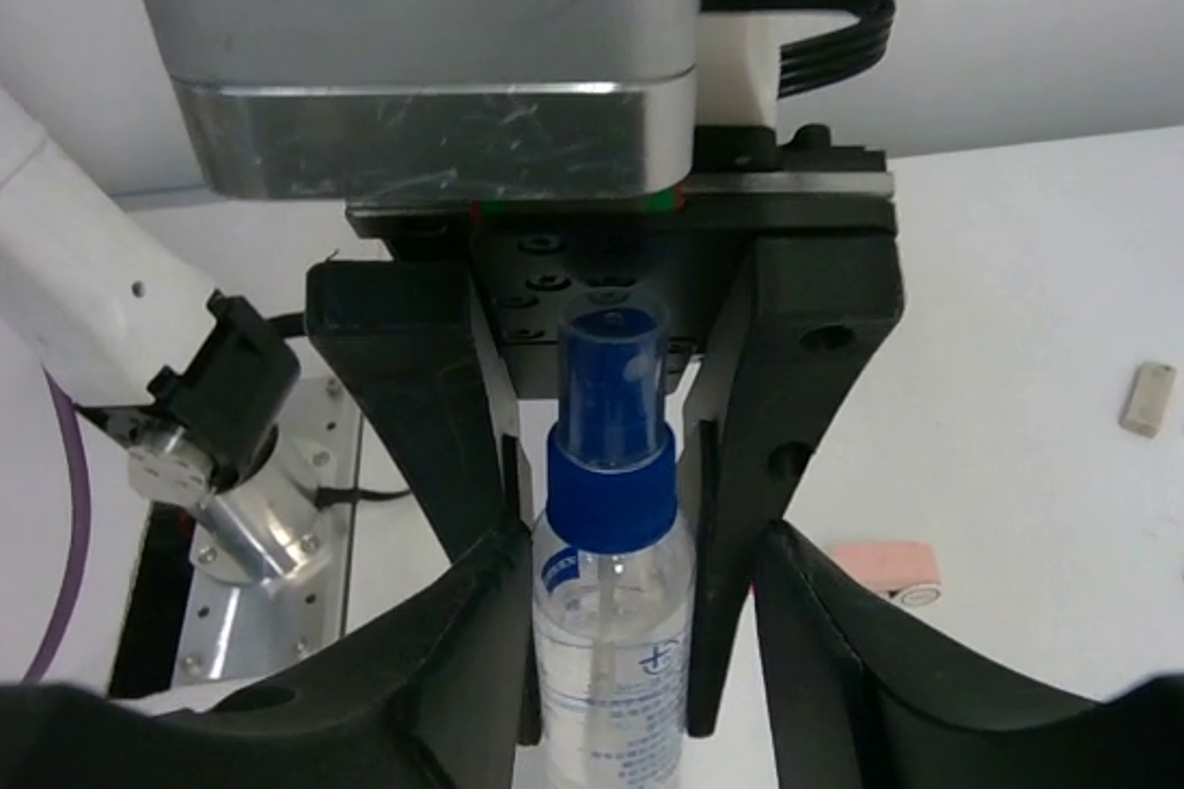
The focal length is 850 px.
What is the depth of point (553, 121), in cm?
6.5
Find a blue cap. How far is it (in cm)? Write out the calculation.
Location: (613, 501)
Edge pixels: (612, 307), (612, 552)
Apparent size = 552 − 307 = 245 px
Actual size ≈ 4.2 cm
Distance from the camera = focal length × actual size ÷ apparent size = 850 × 4.2 ÷ 245 = 14.6 cm
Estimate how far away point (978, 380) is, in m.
0.553
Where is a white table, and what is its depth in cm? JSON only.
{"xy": [990, 277], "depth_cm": 60.6}
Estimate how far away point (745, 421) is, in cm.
14.1
